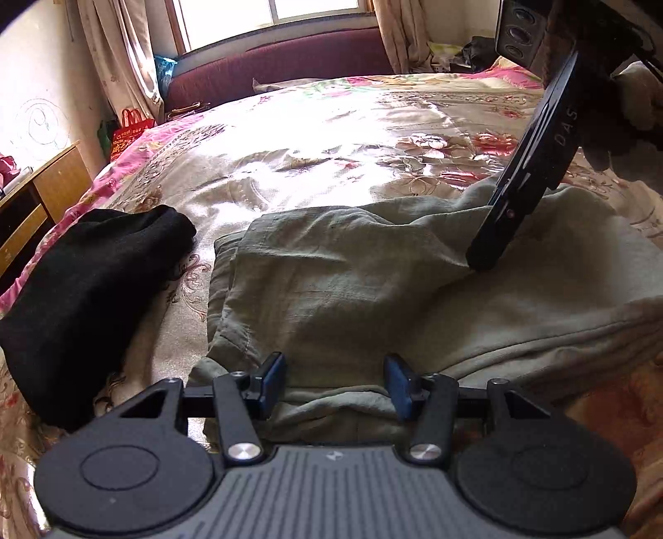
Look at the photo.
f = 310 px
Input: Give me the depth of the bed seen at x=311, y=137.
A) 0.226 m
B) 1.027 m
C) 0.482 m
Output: C) 0.482 m
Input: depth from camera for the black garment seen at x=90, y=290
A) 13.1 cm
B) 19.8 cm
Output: B) 19.8 cm
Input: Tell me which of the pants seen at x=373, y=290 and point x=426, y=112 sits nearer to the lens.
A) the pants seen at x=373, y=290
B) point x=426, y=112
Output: A) the pants seen at x=373, y=290
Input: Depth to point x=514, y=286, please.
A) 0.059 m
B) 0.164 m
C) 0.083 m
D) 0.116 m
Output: B) 0.164 m
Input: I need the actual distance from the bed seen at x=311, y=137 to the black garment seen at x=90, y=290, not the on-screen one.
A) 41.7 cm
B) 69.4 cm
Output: A) 41.7 cm
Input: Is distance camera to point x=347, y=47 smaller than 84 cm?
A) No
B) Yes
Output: A) No
